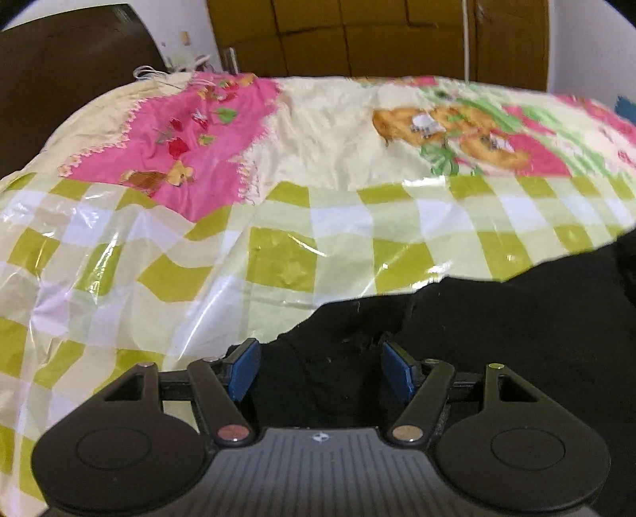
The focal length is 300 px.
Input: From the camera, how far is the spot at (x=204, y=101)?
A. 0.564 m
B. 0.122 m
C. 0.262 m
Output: A. 0.564 m
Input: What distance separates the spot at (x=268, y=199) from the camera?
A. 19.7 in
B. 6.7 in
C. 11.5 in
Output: C. 11.5 in
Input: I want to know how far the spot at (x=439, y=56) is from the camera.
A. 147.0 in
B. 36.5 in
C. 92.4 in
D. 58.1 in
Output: D. 58.1 in
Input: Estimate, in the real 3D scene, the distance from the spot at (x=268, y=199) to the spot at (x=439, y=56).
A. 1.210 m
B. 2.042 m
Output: B. 2.042 m
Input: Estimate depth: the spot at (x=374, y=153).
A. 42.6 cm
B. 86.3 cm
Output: A. 42.6 cm
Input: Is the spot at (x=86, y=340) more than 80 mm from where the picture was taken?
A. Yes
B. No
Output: A. Yes
